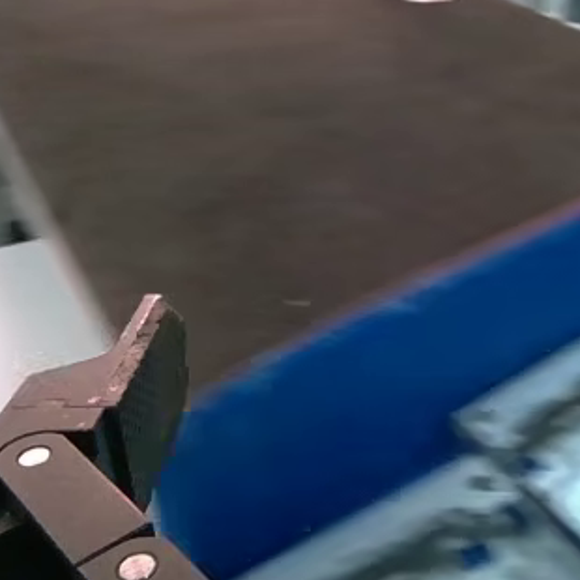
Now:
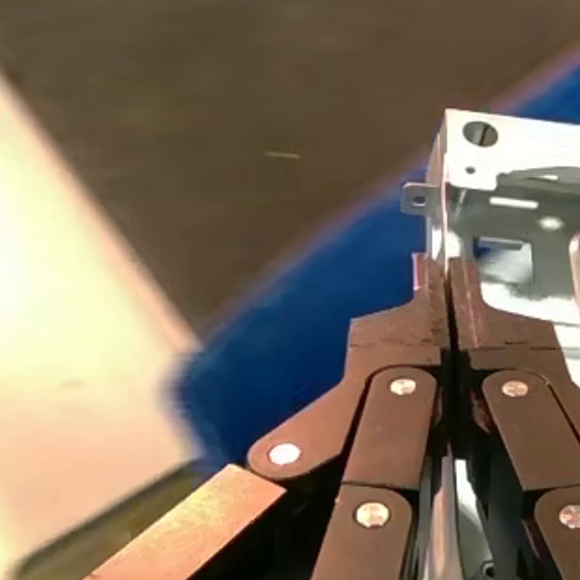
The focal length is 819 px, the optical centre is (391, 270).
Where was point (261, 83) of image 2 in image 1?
[287, 240]
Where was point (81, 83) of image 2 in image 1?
[120, 226]
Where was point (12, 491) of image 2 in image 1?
out of view
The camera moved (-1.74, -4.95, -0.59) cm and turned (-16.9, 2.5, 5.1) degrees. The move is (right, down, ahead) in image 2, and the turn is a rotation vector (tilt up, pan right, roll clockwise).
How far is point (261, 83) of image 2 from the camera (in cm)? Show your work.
Same point in image 1: (287, 240)
Lens distortion: small
With the camera's turn undone = (287, 240) rotated by (16.9, -2.5, -5.1) degrees = (230, -1)
Parallax in y = -1 − 83 = -84 px
Pixels from centre = -1 − 270 = -271 px
Depth = (focal length × move down − pixels from centre × move ahead) ÷ parallax = (819 × (-4.95) − (-271) × (-0.59)) ÷ (-84) = (-4054.05 − 159.89) ÷ (-84) = -4213.94 ÷ (-84) = 50.2 cm
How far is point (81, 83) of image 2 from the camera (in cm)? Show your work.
Same point in image 1: (120, 226)
Lens distortion: small
With the camera's turn undone = (120, 226) rotated by (16.9, -2.5, -5.1) degrees = (48, -1)
Parallax in y = -1 − 83 = -84 px
Pixels from centre = -1 − 270 = -271 px
Depth = (focal length × move down − pixels from centre × move ahead) ÷ parallax = (819 × (-4.95) − (-271) × (-0.59)) ÷ (-84) = (-4054.05 − 159.89) ÷ (-84) = -4213.94 ÷ (-84) = 50.2 cm
